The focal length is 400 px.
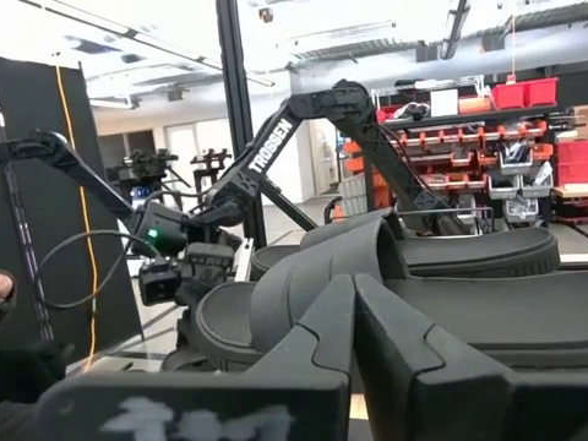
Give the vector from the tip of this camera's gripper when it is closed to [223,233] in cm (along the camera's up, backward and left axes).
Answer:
(0.0, -49.3, 12.1)

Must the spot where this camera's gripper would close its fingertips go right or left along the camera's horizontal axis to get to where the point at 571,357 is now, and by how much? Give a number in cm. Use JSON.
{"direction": "right", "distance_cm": 9.9}

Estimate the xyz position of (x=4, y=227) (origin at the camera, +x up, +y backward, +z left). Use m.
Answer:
(-0.035, -2.106, 1.505)

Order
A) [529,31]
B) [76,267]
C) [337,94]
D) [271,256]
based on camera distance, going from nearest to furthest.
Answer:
[271,256] → [337,94] → [76,267] → [529,31]

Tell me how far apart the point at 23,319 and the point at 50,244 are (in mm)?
414

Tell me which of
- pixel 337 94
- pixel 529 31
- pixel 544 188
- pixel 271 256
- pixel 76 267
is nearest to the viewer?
pixel 271 256

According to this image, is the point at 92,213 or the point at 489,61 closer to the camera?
the point at 92,213

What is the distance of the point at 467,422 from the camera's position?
4.2cm

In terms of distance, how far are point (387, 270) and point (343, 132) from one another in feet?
1.39

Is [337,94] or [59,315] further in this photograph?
[59,315]

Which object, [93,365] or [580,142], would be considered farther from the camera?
[93,365]

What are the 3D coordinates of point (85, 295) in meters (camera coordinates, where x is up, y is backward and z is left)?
(-0.444, -2.370, 1.227)

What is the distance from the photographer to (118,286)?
99.65 inches

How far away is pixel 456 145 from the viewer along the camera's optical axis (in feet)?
7.05

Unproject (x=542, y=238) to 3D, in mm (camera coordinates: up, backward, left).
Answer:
(-14, -293, -191)

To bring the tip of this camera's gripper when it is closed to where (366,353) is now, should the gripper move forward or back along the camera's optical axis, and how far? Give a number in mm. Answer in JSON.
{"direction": "back", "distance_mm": 24}

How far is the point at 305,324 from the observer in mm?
74

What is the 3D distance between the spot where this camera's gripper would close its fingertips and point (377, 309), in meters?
0.03

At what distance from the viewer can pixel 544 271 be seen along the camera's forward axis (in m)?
0.29

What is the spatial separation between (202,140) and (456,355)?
200.18 inches

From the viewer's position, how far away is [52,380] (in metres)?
0.92

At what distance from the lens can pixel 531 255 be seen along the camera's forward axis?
0.28m

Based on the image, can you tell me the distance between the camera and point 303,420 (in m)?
0.04

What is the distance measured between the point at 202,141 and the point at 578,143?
397.1 centimetres

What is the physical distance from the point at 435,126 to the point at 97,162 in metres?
1.99

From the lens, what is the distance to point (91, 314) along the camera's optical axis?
240.6 centimetres

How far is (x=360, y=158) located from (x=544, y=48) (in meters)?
3.13
